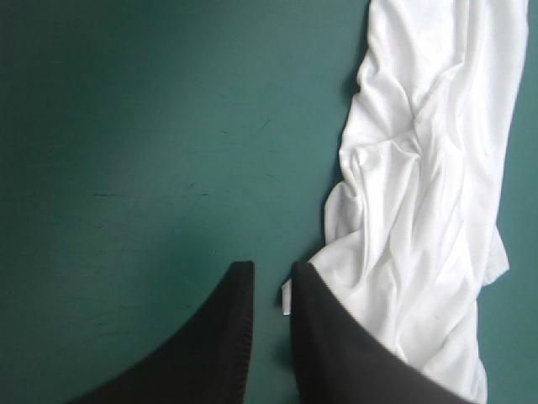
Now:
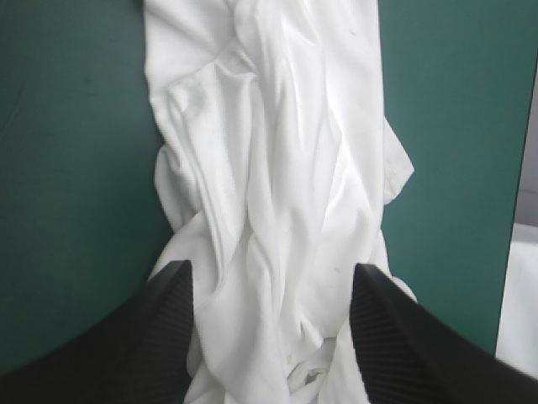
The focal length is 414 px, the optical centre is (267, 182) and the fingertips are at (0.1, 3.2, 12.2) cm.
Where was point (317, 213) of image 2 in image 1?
[439, 263]
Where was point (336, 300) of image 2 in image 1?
[429, 339]
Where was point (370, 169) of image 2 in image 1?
[478, 252]
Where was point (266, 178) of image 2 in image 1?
[410, 224]
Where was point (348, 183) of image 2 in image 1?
[460, 256]
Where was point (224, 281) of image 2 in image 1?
[361, 284]
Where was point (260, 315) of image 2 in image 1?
[386, 312]
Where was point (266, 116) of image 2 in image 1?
[419, 185]
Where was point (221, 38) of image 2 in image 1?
[398, 128]
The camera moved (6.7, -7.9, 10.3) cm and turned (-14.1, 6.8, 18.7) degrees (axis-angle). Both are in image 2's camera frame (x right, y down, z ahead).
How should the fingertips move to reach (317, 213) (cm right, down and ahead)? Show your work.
Same point in image 1: (439, 263)
Lens distortion: small
Without the rotation = (439, 263) rotated by (14.1, -6.8, -18.7) degrees = (384, 112)
Shift in y = 112 − 213 = -101 px
Pixels from centre = 112 − 182 = -70 px
Depth = (focal length × move down − pixels from centre × move ahead) / shift = (414 × (-7.9) − (-70) × 10.3) / (-101) = (-3270.6 − (-721)) / (-101) = -2549.6 / (-101) = 25.2 cm
Right of the camera = (x − centre x) × depth / focal length = (317 − 267) × 25.2 / 414 = 3.0 cm
Down from the camera = (y − centre y) × depth / focal length = (213 − 182) × 25.2 / 414 = 1.9 cm
From the fingertips = (right, down, depth) − fingertips = (3.0, 1.9, 25.2) − (0.1, 3.2, 12.2) = (2.9, -1.3, 13.0) cm
Between the fingers? no
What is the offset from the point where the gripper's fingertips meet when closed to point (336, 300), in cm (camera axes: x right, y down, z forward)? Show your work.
Same point in image 1: (429, 339)
Lens distortion: small
Without the rotation = (429, 339) rotated by (14.1, -6.8, -18.7) degrees = (392, 182)
Shift in y = 182 − 300 = -118 px
Pixels from centre = 182 − 182 = 0 px
Depth = (focal length × move down − pixels from centre × move ahead) / shift = (414 × (-7.9) − 0 × 10.3) / (-118) = (-3270.6 − 0) / (-118) = -3270.6 / (-118) = 27.7 cm
Right of the camera = (x − centre x) × depth / focal length = (336 − 267) × 27.7 / 414 = 4.6 cm
Down from the camera = (y − centre y) × depth / focal length = (300 − 182) × 27.7 / 414 = 7.9 cm
From the fingertips = (right, down, depth) − fingertips = (4.6, 7.9, 27.7) − (0.1, 3.2, 12.2) = (4.5, 4.7, 15.5) cm
Between the fingers? no
